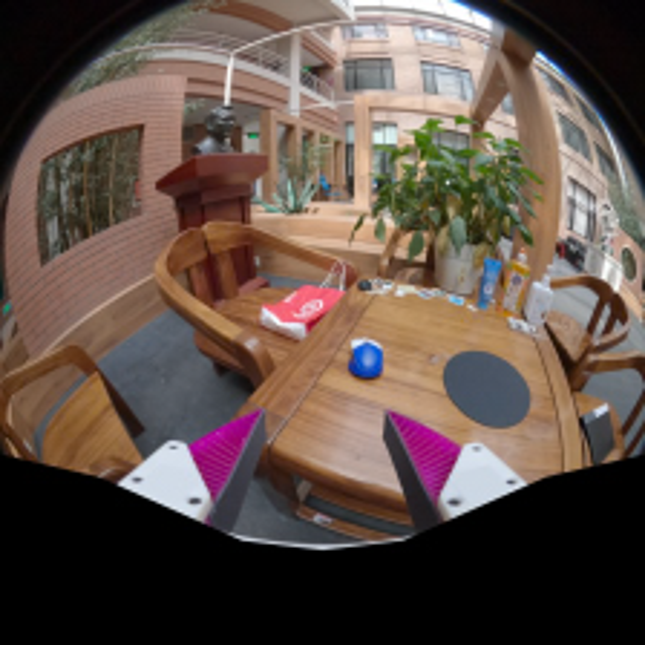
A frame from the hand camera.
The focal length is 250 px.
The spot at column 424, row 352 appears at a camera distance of 45.7 cm.
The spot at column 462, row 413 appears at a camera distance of 34.1 cm.
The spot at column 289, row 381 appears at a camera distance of 39.8 cm.
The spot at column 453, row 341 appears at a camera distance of 48.2 cm.
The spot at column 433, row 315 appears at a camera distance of 55.8 cm.
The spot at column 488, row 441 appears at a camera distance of 29.1 cm.
